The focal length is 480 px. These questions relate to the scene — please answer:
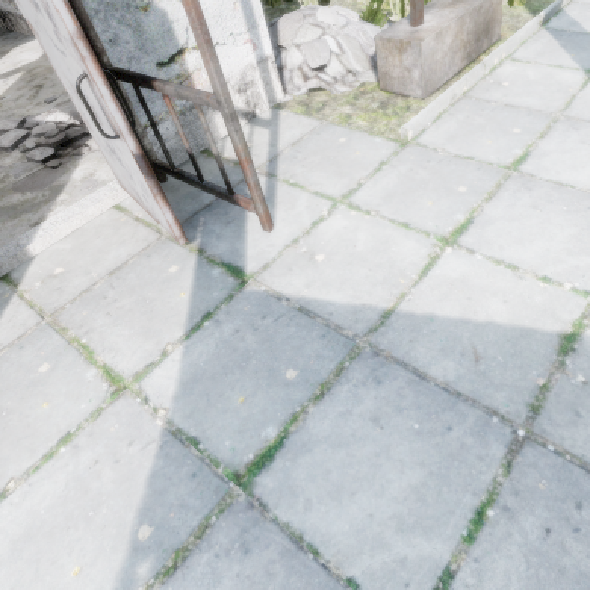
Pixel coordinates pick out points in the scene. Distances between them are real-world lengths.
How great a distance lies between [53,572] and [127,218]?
2.67m

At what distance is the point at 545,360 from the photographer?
2511mm

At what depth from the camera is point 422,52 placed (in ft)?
14.3

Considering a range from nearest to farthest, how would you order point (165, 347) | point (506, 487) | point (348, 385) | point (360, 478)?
point (506, 487)
point (360, 478)
point (348, 385)
point (165, 347)

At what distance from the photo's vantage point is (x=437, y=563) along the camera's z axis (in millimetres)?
2065

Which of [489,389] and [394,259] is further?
[394,259]

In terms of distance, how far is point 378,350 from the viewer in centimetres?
283

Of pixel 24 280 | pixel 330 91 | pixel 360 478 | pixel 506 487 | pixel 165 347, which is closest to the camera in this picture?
pixel 506 487

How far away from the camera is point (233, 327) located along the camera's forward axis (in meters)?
3.22

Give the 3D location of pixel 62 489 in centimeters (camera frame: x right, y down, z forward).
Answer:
(-114, 96, 276)

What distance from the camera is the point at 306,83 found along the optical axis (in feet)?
17.6

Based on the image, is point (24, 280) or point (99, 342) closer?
point (99, 342)

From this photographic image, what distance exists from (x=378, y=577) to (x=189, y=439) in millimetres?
1187

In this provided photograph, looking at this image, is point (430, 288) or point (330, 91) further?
point (330, 91)

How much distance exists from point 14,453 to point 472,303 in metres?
2.71

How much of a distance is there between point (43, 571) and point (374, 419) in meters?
1.63

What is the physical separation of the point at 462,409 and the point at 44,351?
105 inches

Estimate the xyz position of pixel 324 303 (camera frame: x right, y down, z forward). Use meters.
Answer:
(0.21, 0.04, 3.17)

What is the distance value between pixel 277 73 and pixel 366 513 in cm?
448

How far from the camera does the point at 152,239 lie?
4062 mm

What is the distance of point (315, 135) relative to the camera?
4.67 metres

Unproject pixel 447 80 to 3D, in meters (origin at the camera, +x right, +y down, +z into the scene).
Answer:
(1.65, -2.33, 4.86)

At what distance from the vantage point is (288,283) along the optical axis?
11.1 ft
